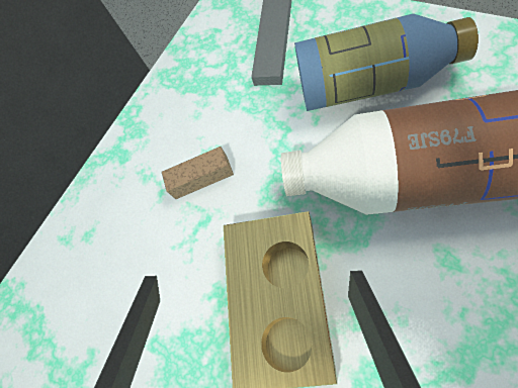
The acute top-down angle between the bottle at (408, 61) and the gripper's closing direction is 5°.
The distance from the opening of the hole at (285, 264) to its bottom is 1.9 cm.
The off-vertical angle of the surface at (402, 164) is 59°.
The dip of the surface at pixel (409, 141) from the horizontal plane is 10°.
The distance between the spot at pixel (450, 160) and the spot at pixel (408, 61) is 9.0 cm.
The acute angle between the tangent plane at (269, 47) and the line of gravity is 90°.
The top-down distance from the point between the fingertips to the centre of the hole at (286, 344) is 1.9 cm.
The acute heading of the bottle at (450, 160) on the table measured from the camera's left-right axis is 2°.
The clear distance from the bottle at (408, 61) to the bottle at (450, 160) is 2.9 cm.
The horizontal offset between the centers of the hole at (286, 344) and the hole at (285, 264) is 4.7 cm.
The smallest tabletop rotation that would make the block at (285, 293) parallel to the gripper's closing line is 86°.
